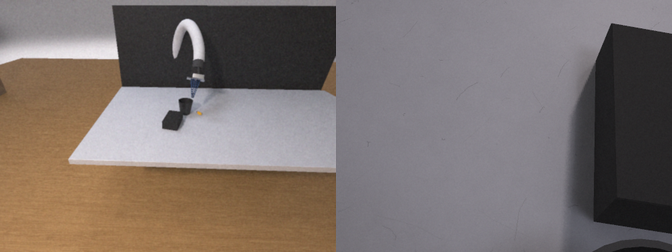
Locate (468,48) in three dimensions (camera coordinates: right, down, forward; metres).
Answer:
(-0.030, -0.068, 0.299)

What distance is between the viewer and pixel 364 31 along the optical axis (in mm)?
301

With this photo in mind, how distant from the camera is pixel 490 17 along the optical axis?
0.320m

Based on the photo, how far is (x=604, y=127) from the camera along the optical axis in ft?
0.766

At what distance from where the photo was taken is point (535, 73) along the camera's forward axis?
0.288m

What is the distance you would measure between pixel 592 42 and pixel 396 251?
23.3 cm

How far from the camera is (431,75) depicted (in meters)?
0.281

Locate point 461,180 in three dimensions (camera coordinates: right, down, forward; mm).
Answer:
(-29, 37, 236)

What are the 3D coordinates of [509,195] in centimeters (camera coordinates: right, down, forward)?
(0.4, 4.7, 23.2)

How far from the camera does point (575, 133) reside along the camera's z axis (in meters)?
0.260

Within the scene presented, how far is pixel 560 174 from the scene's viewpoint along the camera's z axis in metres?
0.242

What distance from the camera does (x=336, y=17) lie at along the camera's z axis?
0.308m

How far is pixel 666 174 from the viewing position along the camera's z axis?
19.5 centimetres
